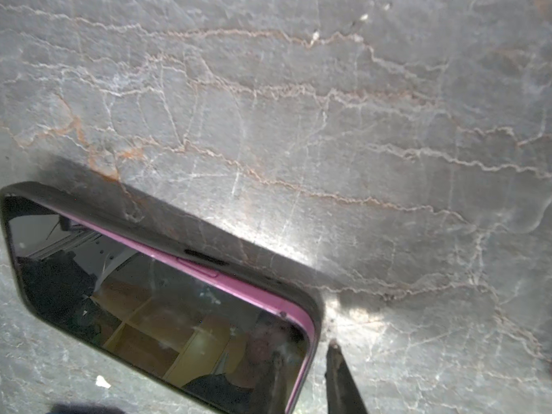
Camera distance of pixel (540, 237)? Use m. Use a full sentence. Along the camera's viewing axis, pixel (540, 237) is 0.080 m out.
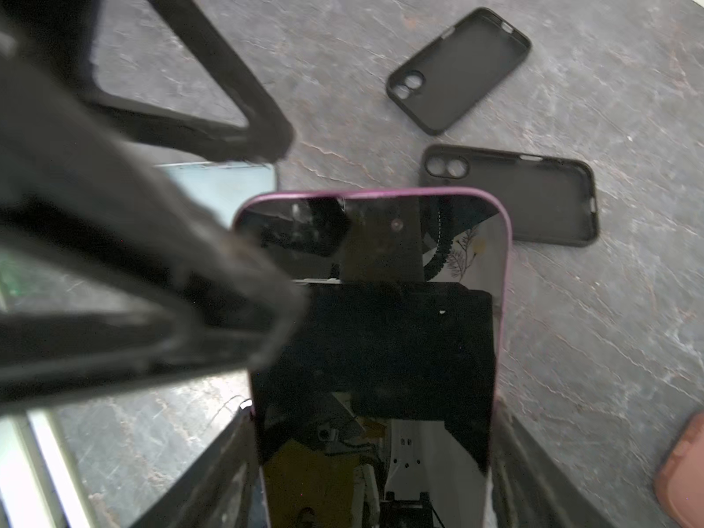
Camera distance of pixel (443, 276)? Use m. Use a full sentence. Along the camera's viewing axis, pixel (443, 276) is 0.085 m out.
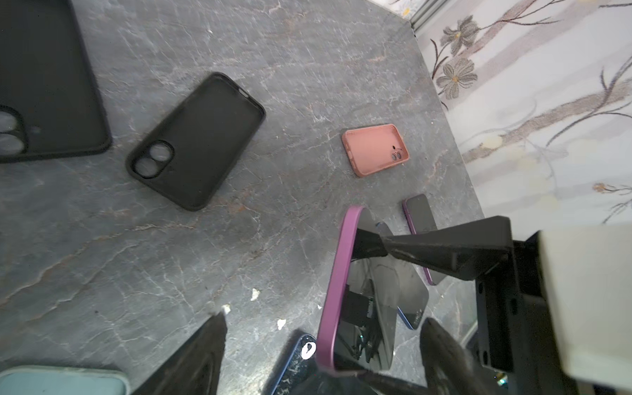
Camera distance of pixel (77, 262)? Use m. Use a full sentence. Along the camera's viewing axis, pixel (77, 262) is 0.183 m out.
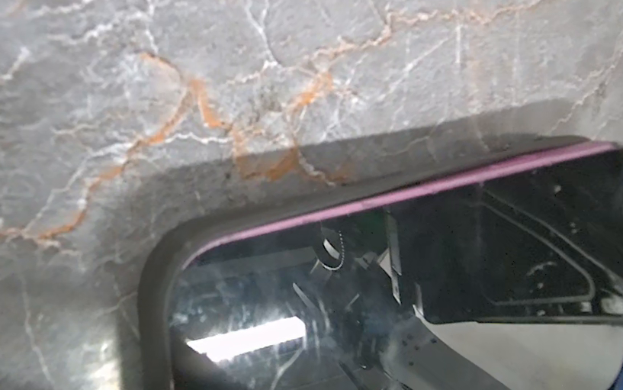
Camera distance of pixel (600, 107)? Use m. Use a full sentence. Along the camera's viewing axis, pixel (600, 107) is 0.192 m out.
